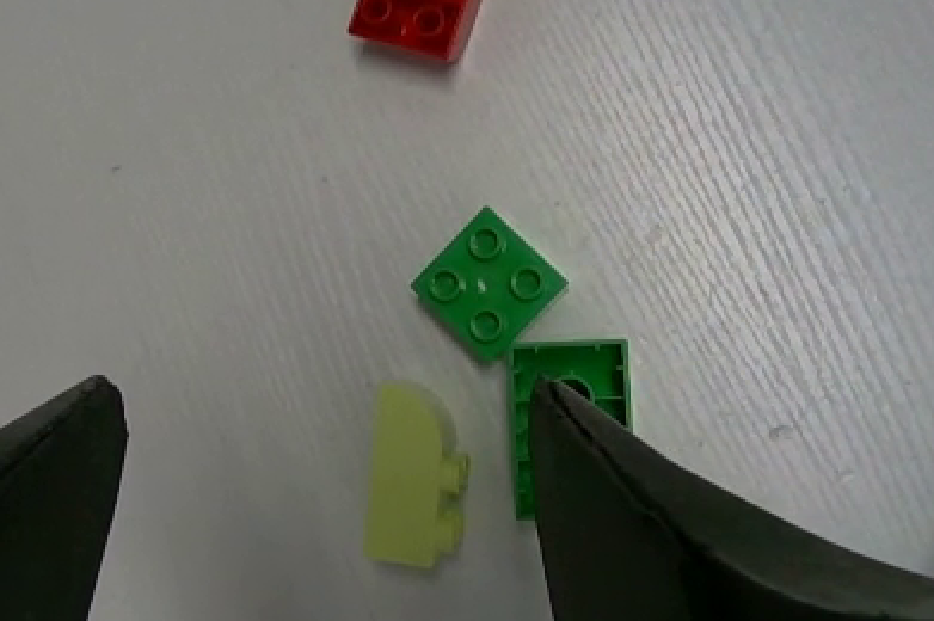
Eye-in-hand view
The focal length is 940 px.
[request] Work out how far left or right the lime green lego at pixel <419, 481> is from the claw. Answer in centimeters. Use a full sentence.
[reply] The left/right displacement of the lime green lego at pixel <419, 481> relative to the tool tip is 2.1 cm to the right.
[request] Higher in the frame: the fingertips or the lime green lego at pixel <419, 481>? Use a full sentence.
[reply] The fingertips are higher in the frame.
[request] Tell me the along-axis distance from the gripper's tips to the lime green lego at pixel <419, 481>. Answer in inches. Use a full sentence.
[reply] The approach depth from the fingertips to the lime green lego at pixel <419, 481> is about 1.5 in.
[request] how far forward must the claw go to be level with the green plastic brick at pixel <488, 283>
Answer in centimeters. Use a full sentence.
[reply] Counting only the direction the gripper points, the green plastic brick at pixel <488, 283> is ahead of the jaw tips by 8.6 cm.
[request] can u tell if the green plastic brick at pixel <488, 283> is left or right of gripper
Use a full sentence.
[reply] The green plastic brick at pixel <488, 283> is positioned to the gripper's right.
